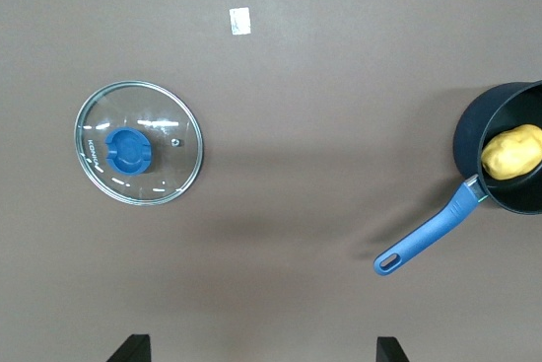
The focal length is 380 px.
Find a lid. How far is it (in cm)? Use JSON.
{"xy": [172, 171], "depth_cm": 53.3}
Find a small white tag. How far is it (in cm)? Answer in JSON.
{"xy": [240, 22], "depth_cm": 48.3}
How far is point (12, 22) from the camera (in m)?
0.47
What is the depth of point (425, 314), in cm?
63.0
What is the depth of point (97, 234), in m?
0.56
